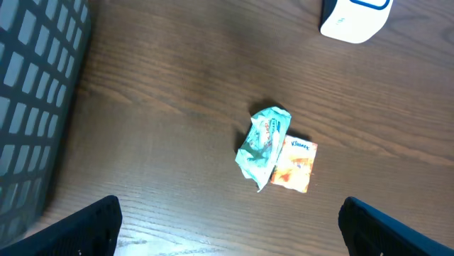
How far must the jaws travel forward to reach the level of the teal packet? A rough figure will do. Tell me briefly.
Approx. 0.20 m.
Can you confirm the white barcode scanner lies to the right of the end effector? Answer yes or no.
Yes.
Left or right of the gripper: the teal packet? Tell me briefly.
My answer: right.
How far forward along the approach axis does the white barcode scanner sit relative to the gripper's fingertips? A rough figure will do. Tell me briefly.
Close to 0.33 m.
